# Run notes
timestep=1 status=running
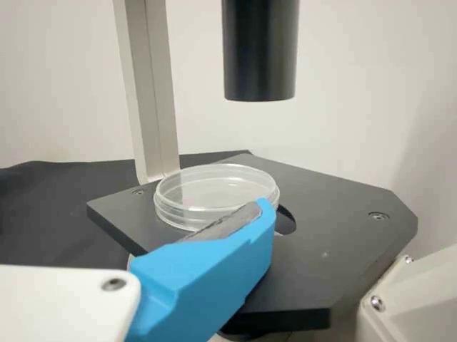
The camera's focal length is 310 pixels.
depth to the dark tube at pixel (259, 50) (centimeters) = 17.6
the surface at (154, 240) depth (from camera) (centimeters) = 17.9
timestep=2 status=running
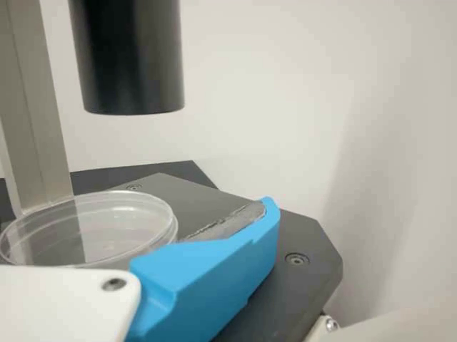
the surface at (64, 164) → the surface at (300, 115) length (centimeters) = 29.4
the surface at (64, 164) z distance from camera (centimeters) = 24.7
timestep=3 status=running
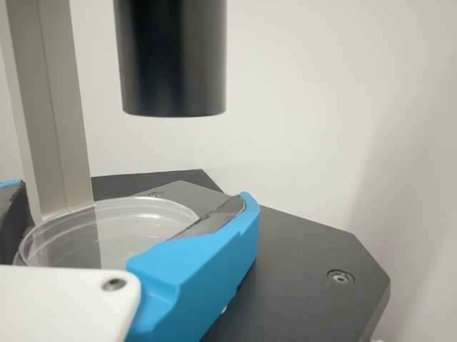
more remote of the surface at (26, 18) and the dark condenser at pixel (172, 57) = surface at (26, 18)
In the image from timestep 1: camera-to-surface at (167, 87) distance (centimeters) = 29.8
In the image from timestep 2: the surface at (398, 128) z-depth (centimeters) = 28.8
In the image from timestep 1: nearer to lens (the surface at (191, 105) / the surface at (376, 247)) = surface at (376, 247)
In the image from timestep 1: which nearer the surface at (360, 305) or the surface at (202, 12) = surface at (360, 305)
